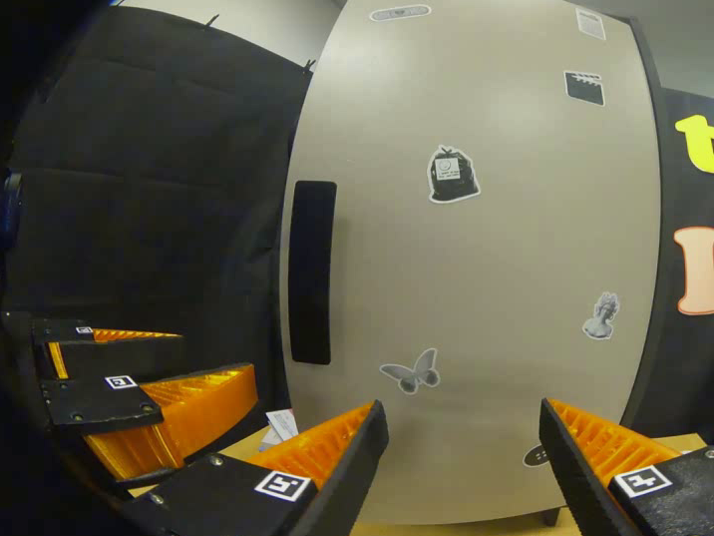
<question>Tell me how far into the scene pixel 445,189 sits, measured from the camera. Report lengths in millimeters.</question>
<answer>about 236 mm</answer>
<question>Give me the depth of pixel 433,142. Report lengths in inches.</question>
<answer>about 9.3 in</answer>
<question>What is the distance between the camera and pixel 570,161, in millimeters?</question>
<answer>about 216 mm</answer>
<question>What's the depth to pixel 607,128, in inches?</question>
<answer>about 8.1 in</answer>
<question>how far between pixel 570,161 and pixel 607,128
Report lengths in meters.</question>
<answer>about 0.068 m</answer>
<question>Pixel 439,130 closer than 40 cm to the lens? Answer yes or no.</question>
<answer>yes</answer>
